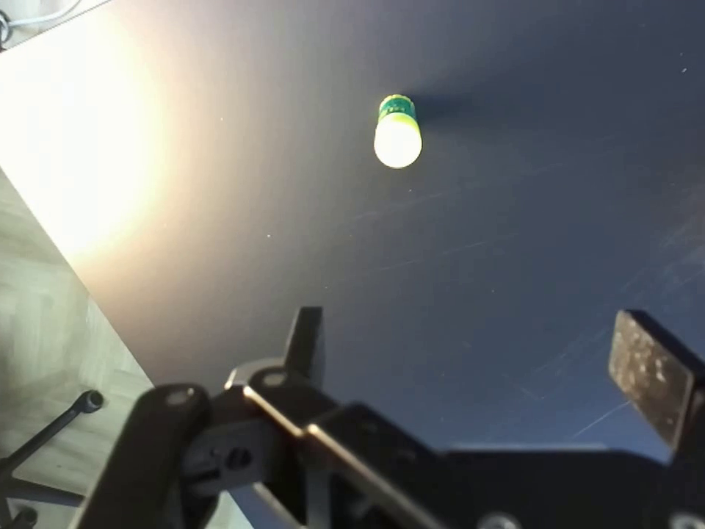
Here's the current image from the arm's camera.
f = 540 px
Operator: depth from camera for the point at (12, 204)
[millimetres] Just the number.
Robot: 1371
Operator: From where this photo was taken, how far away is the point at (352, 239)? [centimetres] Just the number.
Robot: 51.3
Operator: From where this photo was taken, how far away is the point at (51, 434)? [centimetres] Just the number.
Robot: 160.2
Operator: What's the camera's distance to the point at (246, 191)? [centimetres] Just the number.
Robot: 49.9
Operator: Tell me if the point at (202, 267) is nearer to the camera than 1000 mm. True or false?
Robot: true
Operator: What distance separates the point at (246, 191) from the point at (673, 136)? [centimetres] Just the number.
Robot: 37.5
